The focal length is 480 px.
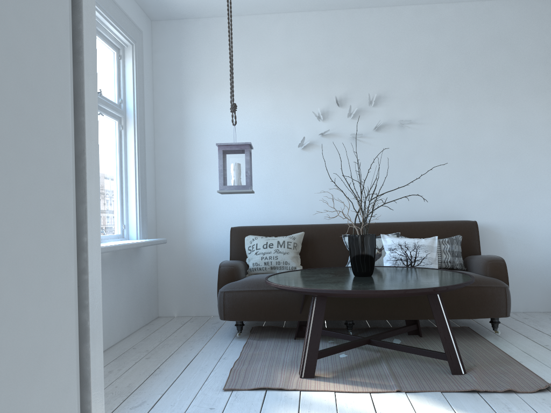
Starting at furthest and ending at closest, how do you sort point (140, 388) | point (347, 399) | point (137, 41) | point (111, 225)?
point (137, 41) > point (111, 225) > point (140, 388) > point (347, 399)

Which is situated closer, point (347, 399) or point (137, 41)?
point (347, 399)

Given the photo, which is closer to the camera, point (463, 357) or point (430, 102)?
point (463, 357)

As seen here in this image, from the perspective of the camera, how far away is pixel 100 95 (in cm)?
351

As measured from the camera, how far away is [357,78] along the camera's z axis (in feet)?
14.4

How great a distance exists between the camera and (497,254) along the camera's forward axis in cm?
427

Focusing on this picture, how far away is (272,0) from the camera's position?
420 centimetres

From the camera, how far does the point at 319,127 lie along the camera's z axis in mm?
4407

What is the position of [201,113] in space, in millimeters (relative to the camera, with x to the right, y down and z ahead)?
(-697, -957, 4495)

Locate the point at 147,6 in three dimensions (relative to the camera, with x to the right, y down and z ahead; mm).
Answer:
(-1137, -1856, 4244)

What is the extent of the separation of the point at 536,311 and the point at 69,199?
14.8 feet

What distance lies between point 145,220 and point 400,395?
2.56 m

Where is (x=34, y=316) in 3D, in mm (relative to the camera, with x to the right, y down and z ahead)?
(-285, 120, 564)

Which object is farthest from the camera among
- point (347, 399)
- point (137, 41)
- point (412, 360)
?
point (137, 41)

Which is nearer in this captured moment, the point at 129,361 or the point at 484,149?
the point at 129,361

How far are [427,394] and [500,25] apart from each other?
3485 millimetres

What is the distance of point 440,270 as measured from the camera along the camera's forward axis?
3319 mm

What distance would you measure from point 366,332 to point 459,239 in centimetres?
112

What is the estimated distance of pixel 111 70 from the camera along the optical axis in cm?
379

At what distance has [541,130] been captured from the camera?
14.0ft

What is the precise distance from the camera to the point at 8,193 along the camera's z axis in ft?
1.71

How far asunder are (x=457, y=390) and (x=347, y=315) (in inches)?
43.9

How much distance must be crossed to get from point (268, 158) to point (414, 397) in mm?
2655
